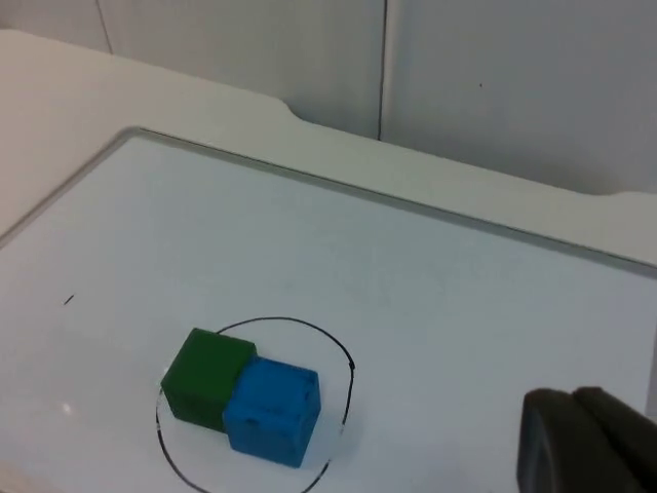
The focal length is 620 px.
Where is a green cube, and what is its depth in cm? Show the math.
Pixel: (207, 377)
Endpoints: (186, 420), (222, 335)
Span in pixels = sqrt((222 - 186)**2 + (420 - 335)**2) = 92 px
Real span ~ 6.5 cm
Distance = focal length * real span / span in pixels = 620 * 6.5 / 92 = 43.8 cm
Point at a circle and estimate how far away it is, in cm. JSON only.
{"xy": [350, 361], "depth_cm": 48.8}
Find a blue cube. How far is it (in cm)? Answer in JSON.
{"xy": [272, 410], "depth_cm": 40.1}
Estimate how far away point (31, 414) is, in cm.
46.6
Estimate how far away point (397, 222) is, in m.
0.596
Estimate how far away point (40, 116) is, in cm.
74.6
